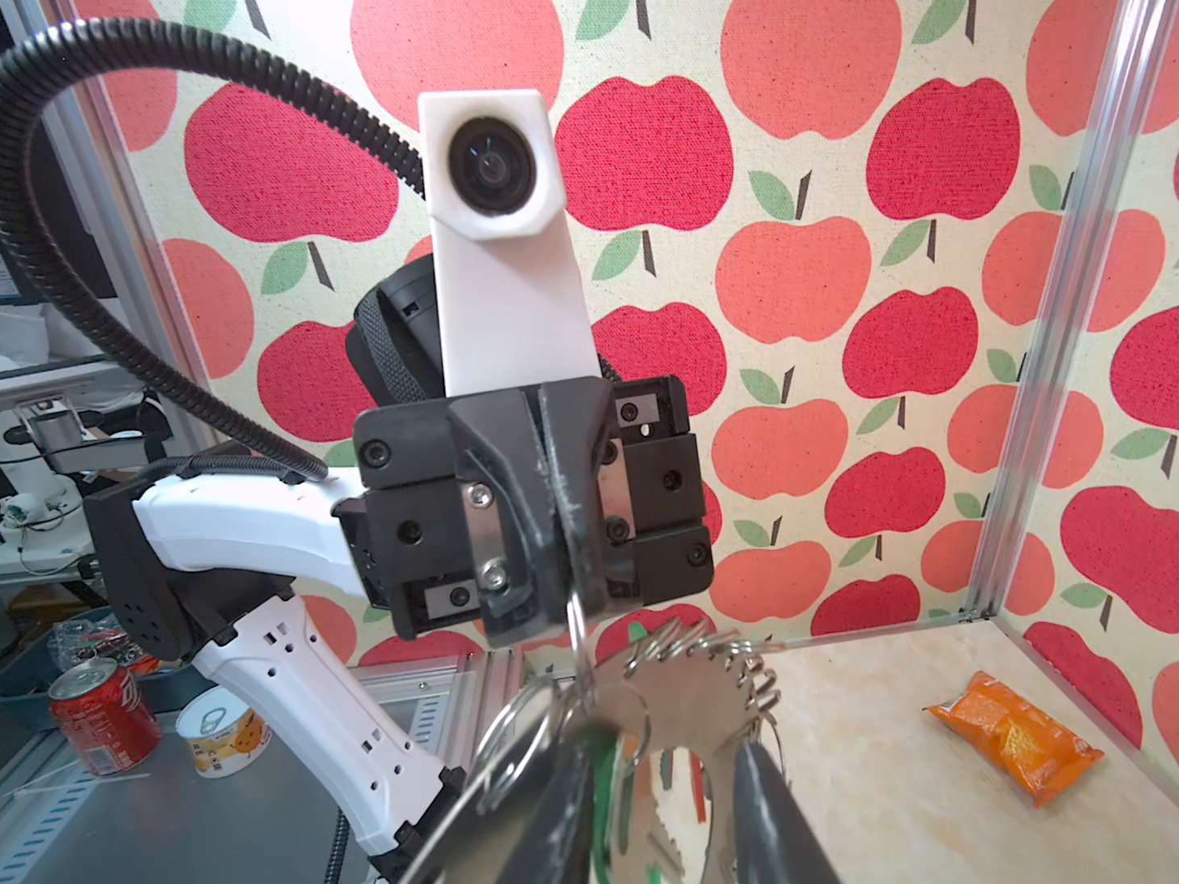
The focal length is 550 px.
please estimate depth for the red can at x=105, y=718 Approximately 59.9 centimetres.
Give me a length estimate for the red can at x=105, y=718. Probably 12.5 centimetres.
